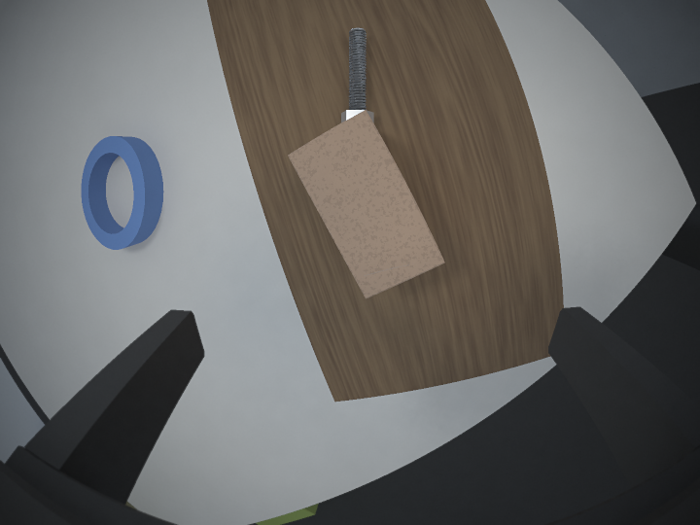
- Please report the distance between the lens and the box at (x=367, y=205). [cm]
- 14.7 cm
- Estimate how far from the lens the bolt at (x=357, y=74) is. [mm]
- 177 mm
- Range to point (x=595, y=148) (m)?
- 0.171 m
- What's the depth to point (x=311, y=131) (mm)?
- 205 mm
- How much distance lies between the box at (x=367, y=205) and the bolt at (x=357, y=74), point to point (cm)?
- 9.9 cm
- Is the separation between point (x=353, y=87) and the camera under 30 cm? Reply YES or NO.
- YES
